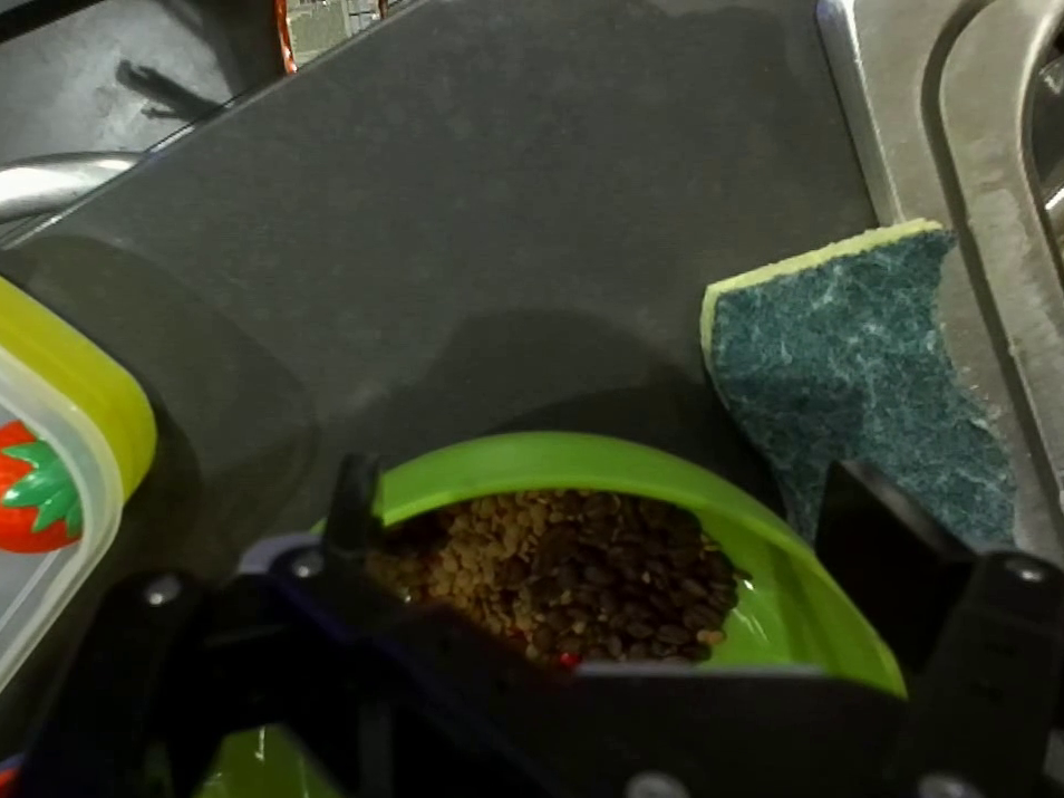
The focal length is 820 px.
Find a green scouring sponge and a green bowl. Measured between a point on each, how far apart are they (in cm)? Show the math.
Green scouring sponge: pixel (822, 342), depth: about 24.1 cm
Green bowl: pixel (796, 623), depth: about 24.2 cm
Difference in the image plane: about 8.4 cm
Depth difference = 24.2 - 24.1 = 0.1 cm
Straight-line distance = sqrt(difference in the image plane^2 + depth difference^2) = sqrt(8.4^2 + 0.1^2) = 8.4 cm
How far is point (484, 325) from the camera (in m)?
0.263
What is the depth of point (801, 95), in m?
0.238
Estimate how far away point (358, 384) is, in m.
0.271
